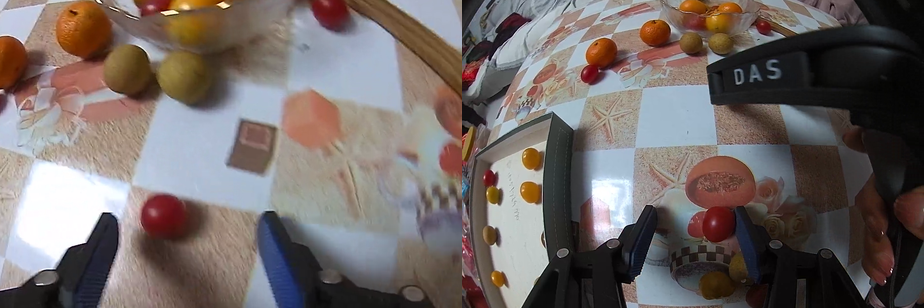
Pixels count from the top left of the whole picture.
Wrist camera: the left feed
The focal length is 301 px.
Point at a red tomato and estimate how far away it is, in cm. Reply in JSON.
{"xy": [163, 216], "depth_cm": 11.9}
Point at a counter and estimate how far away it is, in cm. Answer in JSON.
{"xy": [78, 191], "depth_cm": 15.0}
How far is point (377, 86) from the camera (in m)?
0.135
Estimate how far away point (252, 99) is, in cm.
14.8
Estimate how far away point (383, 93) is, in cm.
13.4
